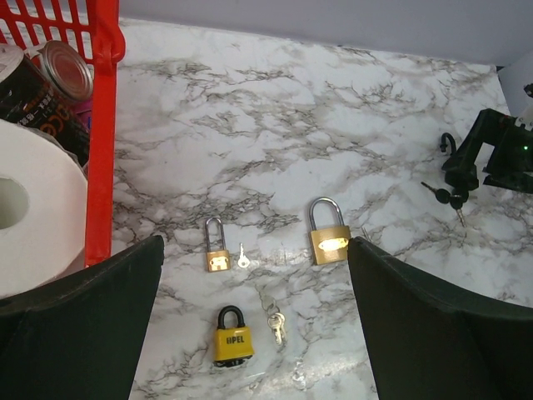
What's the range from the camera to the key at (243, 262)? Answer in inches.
17.8 in

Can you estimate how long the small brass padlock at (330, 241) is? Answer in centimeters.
10.0 cm

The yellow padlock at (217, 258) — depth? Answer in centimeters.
43.4 cm

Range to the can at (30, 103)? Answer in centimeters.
27.5 cm

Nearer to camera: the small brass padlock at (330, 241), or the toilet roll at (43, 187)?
the toilet roll

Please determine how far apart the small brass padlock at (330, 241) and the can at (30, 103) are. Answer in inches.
15.2 in

